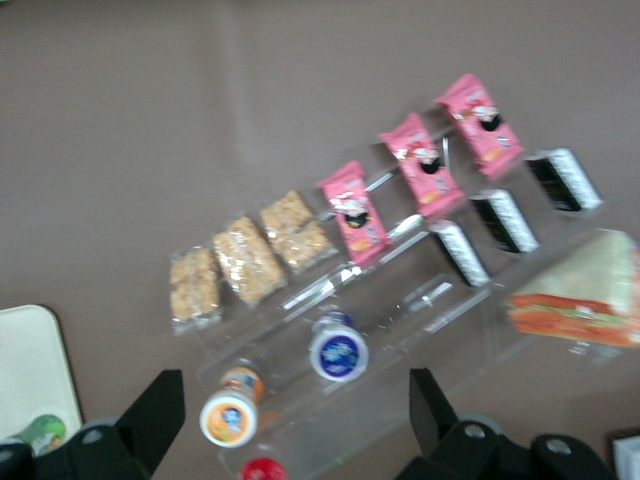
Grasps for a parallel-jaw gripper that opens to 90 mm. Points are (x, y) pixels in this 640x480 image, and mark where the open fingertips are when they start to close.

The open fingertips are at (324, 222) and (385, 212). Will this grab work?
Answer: Yes

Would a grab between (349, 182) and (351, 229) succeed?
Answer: No

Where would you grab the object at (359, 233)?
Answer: [[331, 227], [379, 208]]

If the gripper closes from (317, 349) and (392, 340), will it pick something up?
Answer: No

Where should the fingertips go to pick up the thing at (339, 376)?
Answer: [[302, 351], [373, 340]]

